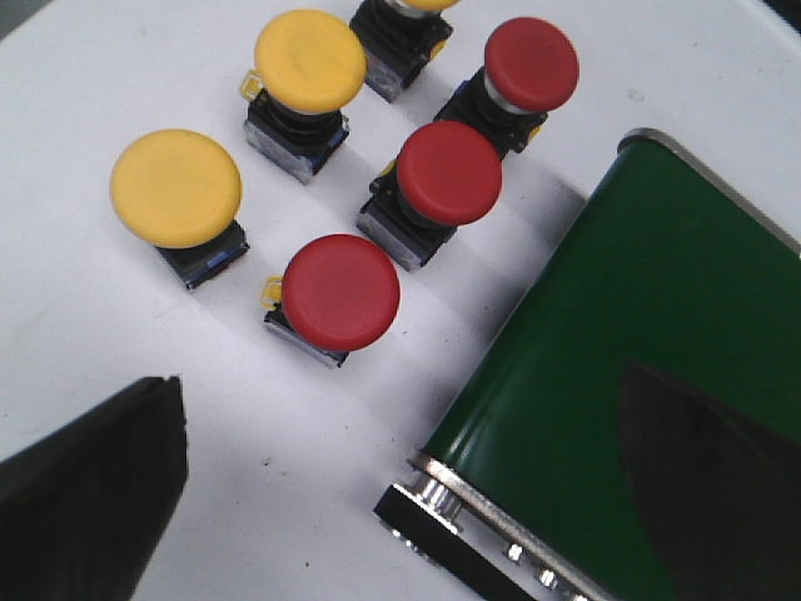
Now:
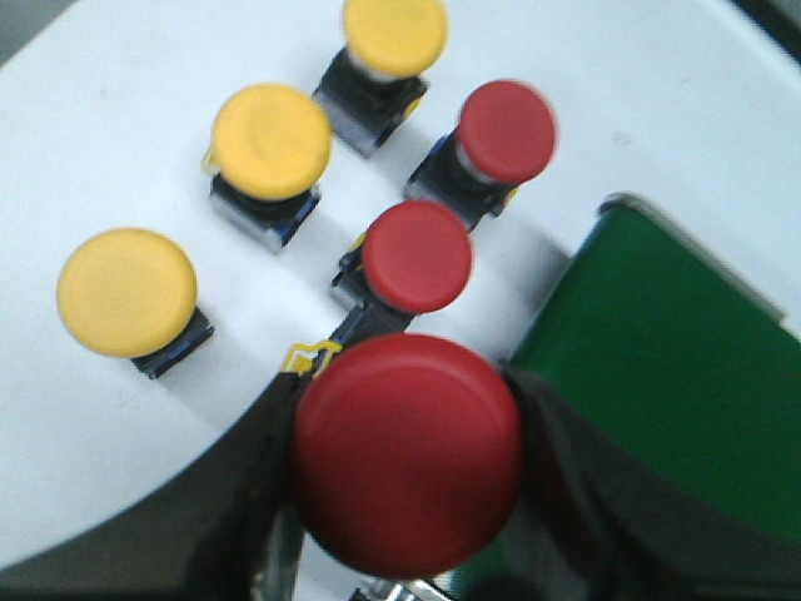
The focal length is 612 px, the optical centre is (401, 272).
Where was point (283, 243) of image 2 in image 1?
[314, 172]
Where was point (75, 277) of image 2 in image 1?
[130, 168]
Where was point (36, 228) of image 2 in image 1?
[80, 148]
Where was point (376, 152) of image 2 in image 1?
[401, 95]
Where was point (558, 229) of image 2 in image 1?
[577, 176]
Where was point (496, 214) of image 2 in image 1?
[520, 150]
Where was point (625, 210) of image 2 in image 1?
[645, 143]
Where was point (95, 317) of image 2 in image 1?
[148, 206]
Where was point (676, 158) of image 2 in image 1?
[689, 115]
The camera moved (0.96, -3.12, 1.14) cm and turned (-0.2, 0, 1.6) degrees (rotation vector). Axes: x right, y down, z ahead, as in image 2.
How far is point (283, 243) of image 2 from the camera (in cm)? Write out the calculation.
In image 1: (314, 172)
Lens distortion: small
Corrected for the turn = (314, 172) rotated by (0.2, 0, -1.6) degrees = (311, 172)
Parallax in y = 172 - 243 = -71 px
Pixels from centre = 172 - 272 = -100 px
Depth = (focal length * move down - pixels from centre * move ahead) / parallax = (612 * (-3.12) - (-100) * 1.14) / (-71) = (-1909.44 - (-114)) / (-71) = -1795.44 / (-71) = 25.3 cm
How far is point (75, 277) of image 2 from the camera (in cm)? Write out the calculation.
In image 1: (130, 168)
Lens distortion: small
Corrected for the turn = (130, 168) rotated by (0.2, 0, -1.6) degrees = (127, 173)
Parallax in y = 173 - 277 = -104 px
Pixels from centre = 173 - 272 = -99 px
Depth = (focal length * move down - pixels from centre * move ahead) / parallax = (612 * (-3.12) - (-99) * 1.14) / (-104) = (-1909.44 - (-112.86)) / (-104) = -1796.58 / (-104) = 17.3 cm
